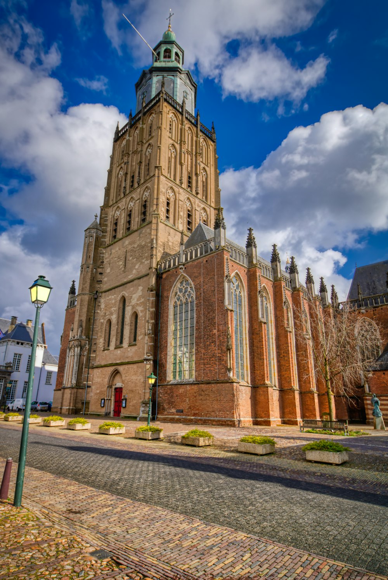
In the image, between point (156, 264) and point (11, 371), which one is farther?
point (11, 371)

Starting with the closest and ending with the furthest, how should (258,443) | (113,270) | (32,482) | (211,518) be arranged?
(211,518)
(32,482)
(258,443)
(113,270)

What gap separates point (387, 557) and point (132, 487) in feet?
15.3

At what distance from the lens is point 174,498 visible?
20.4 ft

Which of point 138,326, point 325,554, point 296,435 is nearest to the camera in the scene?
point 325,554

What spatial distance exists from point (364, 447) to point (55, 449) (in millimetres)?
11548

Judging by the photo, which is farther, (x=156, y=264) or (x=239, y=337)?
(x=156, y=264)

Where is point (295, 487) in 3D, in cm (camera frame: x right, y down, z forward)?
(216, 422, 718)

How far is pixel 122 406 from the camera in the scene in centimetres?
2673

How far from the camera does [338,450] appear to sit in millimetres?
10133

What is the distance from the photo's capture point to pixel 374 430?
2203cm

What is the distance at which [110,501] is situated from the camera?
607 centimetres

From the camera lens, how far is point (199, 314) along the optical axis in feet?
77.6

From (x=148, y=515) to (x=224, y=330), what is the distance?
16487mm

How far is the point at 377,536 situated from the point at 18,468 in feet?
18.4

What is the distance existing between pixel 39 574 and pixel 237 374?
19.7m

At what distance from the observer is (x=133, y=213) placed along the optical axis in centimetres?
3397

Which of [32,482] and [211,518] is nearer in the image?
[211,518]

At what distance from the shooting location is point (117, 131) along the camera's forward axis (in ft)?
136

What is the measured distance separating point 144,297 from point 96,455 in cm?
1838

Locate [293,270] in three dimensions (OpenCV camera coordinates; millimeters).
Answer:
(9243, -1845, 31391)

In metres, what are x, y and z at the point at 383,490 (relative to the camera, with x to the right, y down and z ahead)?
(4.02, 4.26, 7.15)

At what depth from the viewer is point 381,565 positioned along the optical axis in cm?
384
